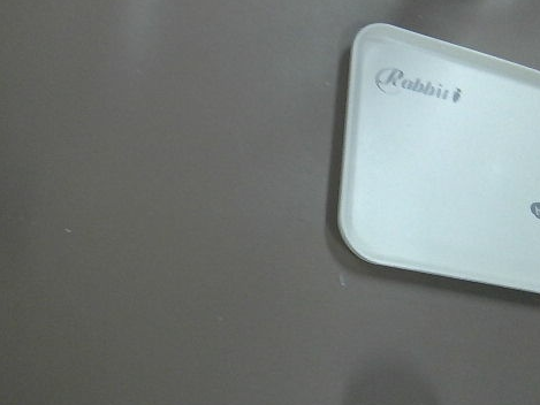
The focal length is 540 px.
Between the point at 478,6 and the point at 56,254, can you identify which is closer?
the point at 56,254

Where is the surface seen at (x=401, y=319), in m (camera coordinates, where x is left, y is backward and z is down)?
(-0.100, -0.411, 0.089)

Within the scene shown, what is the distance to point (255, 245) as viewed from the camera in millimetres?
391

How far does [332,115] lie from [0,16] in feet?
0.856

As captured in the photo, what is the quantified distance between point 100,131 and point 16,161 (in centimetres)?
5.9

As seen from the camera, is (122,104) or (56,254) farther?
(122,104)

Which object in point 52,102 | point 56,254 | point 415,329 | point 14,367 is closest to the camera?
point 14,367

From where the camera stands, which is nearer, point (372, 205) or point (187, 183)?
point (187, 183)

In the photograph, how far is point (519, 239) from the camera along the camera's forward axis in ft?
1.540

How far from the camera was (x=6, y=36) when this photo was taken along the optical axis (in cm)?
37.6

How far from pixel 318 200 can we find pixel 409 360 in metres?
0.138

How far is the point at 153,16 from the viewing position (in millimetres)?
419

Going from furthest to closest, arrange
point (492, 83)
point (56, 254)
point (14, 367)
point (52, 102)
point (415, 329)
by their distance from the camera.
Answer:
point (492, 83) → point (415, 329) → point (52, 102) → point (56, 254) → point (14, 367)

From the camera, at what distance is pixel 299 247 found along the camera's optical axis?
40.1 cm

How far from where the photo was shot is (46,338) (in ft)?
1.078

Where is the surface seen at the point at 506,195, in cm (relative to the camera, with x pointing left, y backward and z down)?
(-20.9, -48.0, -0.7)

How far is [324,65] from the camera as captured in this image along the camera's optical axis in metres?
0.458

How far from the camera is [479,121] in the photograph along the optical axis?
1.624 feet

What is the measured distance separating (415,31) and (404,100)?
0.257 ft

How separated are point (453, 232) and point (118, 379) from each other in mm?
286

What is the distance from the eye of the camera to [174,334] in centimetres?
35.4

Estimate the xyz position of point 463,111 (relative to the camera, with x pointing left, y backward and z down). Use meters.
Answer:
(-0.176, -0.492, -0.083)

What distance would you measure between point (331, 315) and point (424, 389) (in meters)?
0.090
